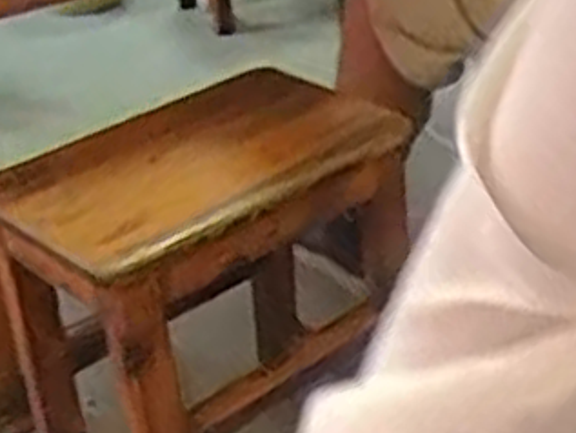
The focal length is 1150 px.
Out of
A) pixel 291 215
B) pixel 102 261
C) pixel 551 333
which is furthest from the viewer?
pixel 291 215

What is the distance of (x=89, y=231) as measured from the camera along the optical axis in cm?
101.8

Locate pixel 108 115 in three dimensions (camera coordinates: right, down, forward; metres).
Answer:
(-0.427, -0.238, 2.777)

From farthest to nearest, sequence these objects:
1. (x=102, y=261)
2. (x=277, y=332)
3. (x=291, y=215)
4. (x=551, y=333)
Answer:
(x=277, y=332), (x=291, y=215), (x=102, y=261), (x=551, y=333)

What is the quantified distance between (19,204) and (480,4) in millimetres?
575

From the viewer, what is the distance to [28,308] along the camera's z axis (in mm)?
1160

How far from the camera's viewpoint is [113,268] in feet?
3.22

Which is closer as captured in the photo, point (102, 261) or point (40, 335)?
point (102, 261)

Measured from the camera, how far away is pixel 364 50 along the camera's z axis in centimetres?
154.6

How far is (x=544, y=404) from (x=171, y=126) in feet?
2.95

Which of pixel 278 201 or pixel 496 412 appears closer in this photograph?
pixel 496 412

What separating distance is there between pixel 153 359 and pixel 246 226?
149mm

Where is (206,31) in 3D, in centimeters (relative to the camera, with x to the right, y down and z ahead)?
(-19.9, -44.9, 286.5)

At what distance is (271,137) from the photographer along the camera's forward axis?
1.16m

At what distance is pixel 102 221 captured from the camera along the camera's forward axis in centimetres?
103.2

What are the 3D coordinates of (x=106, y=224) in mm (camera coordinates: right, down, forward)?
(-161, 8, 1025)

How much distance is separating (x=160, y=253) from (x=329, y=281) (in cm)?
85.5

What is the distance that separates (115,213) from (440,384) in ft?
2.40

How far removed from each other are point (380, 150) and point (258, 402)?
28.6 cm

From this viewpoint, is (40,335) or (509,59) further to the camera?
(40,335)

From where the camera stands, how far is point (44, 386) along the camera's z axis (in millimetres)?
1241

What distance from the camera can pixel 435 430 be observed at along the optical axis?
0.34 meters

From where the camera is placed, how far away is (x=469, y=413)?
0.34 meters
